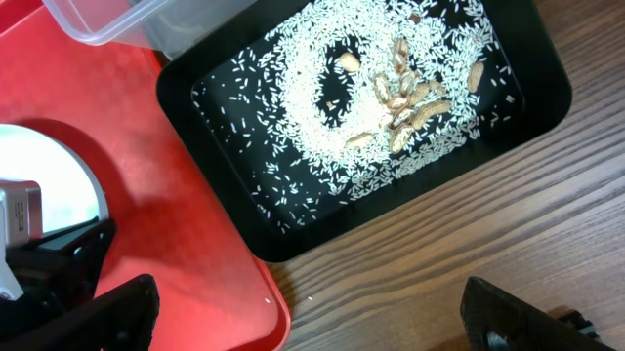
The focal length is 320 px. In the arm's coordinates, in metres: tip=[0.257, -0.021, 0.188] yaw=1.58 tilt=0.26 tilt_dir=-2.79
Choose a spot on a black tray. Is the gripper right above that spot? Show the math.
Black tray: pixel (539, 86)
Spot straight below the gripper: (329, 174)
Error right in the picture ≈ 0.159 m
Error up in the picture ≈ 0.077 m
Picture right, in the arm's axes = (cos(yaw), sin(yaw)) = (cos(1.58), sin(1.58)) = (-0.009, 1.000)
Picture up, in the arm's axes = (-sin(yaw), cos(yaw)) = (-1.000, -0.009)
Move = error right · picture right + error up · picture up = 0.159 · (-0.009, 1.000) + 0.077 · (-1.000, -0.009) = (-0.078, 0.158) m
New position = tip + move = (0.257, -0.021) + (-0.078, 0.158) = (0.179, 0.137) m
Distance to move = √((-0.078)² + 0.158²) = 0.176 m
Lined up (within 0.02 m)? 0.176 ≥ 0.02, so no
